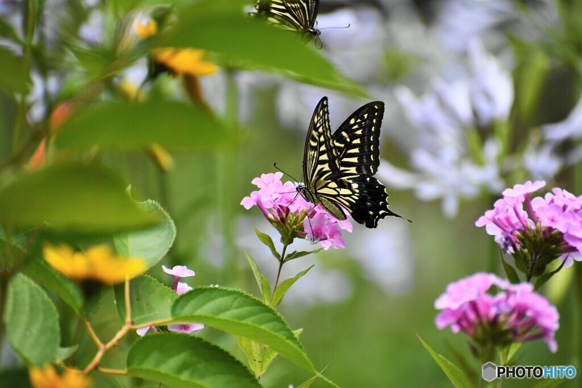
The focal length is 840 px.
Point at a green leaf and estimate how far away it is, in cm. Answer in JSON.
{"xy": [252, 53], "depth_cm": 24.1}
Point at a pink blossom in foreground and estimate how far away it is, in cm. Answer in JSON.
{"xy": [496, 311], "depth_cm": 31.8}
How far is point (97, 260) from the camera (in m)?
0.279
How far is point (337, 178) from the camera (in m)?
0.461
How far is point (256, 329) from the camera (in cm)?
27.8
